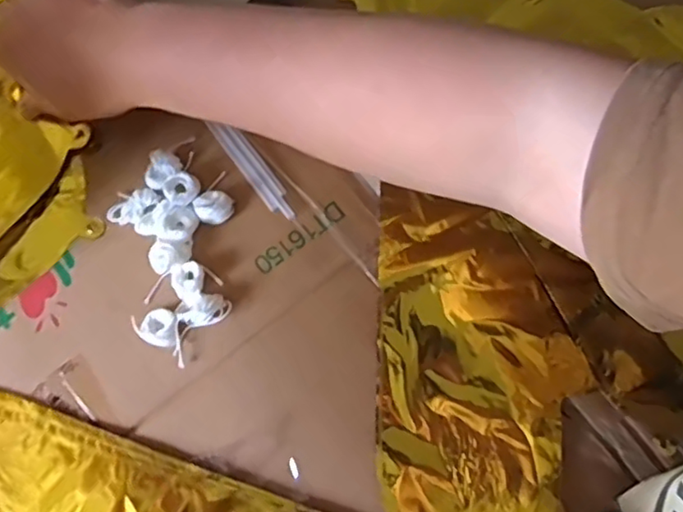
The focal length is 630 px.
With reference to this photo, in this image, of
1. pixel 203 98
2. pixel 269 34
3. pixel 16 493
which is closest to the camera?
pixel 269 34

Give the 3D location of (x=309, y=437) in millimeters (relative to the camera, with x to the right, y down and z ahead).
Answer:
(-19, 108, 376)

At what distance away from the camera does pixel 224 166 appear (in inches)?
15.91

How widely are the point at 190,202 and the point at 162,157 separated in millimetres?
36

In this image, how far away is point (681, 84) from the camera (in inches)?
8.98

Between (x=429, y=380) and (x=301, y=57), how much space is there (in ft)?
0.665

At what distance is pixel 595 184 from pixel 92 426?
0.308 metres

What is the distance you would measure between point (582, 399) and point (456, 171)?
0.183 meters

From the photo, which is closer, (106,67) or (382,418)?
(106,67)

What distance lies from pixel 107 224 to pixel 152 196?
0.034 meters

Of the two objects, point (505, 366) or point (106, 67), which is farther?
point (505, 366)

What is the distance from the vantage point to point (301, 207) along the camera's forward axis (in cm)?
39.9

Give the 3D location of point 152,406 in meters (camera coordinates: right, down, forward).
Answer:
(-0.113, 0.090, 0.375)

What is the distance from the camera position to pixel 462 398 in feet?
1.243

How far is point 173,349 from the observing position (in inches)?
14.94

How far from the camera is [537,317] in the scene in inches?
15.27

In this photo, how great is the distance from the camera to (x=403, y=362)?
382 mm

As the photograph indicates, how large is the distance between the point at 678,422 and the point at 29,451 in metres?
0.384

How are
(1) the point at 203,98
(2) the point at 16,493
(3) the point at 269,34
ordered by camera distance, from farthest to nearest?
(2) the point at 16,493 → (1) the point at 203,98 → (3) the point at 269,34

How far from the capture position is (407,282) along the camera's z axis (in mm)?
389

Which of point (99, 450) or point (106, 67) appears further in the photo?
point (99, 450)

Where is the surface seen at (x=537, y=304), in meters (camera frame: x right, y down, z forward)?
(0.121, 0.030, 0.389)

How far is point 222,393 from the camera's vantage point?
1.235 feet
